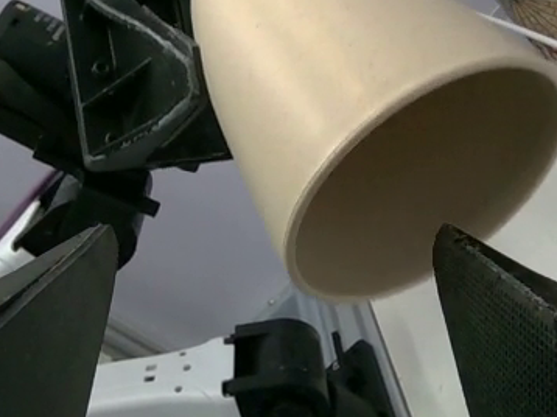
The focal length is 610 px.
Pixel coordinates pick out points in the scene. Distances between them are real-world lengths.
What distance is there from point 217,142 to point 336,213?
108 mm

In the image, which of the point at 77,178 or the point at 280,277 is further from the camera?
the point at 280,277

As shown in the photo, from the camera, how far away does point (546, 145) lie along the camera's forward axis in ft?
0.487

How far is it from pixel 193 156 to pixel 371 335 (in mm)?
404

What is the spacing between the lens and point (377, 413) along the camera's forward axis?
53.1 centimetres

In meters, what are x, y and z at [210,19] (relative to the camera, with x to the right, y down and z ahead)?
(-0.019, -0.054, 0.172)

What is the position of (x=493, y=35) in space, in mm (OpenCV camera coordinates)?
(44, -36, 123)

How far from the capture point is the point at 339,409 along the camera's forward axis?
498 millimetres

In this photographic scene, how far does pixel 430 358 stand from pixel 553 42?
11.15 inches

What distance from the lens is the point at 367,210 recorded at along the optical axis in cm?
17.0

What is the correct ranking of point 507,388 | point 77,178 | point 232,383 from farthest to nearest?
point 232,383 > point 77,178 > point 507,388

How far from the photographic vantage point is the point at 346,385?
58.5 cm

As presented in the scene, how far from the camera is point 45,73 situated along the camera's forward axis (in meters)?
0.312

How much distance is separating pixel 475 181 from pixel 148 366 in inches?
15.31

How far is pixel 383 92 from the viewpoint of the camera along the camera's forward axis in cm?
11.5

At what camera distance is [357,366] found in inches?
23.26

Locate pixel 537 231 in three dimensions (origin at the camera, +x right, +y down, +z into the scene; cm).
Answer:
(22.0, 1.9, 52.3)

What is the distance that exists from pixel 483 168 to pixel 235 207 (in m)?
0.585

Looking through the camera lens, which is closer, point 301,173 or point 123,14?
point 301,173

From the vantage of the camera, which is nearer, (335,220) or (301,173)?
(301,173)

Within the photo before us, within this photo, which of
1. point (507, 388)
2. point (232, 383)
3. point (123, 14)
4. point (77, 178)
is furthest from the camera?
point (232, 383)

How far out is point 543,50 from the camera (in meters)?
0.482
